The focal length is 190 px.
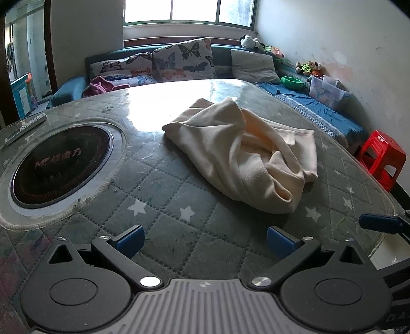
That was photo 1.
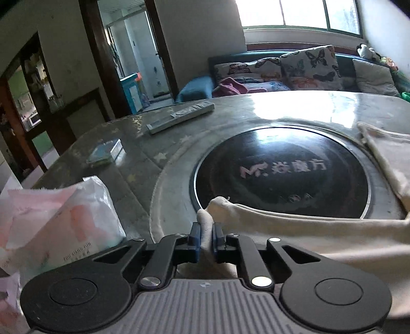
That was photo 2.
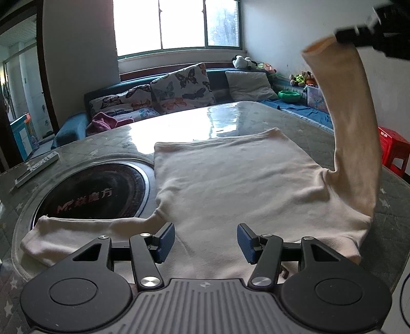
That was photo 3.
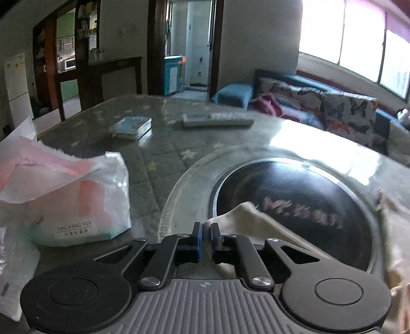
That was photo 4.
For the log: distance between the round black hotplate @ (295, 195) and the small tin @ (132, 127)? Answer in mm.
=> about 305 mm
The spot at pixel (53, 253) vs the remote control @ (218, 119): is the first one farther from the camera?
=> no
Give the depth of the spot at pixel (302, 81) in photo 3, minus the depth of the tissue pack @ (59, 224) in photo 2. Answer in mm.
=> 1734 mm
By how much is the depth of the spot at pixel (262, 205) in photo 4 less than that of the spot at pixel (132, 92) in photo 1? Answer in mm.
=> 296 mm
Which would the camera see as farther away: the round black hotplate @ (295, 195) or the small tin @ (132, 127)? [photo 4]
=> the small tin
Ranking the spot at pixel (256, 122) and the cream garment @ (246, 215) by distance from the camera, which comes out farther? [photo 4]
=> the spot at pixel (256, 122)
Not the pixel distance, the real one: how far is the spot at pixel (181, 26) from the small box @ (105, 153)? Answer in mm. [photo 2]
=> about 1829 mm
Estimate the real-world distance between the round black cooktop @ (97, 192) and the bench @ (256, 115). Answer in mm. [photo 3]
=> about 500 mm
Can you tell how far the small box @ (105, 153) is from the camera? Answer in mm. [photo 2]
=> about 337 mm
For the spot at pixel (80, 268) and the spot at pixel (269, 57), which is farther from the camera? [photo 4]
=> the spot at pixel (269, 57)
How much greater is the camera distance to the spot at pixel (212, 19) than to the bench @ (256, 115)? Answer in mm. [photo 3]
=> about 1643 mm
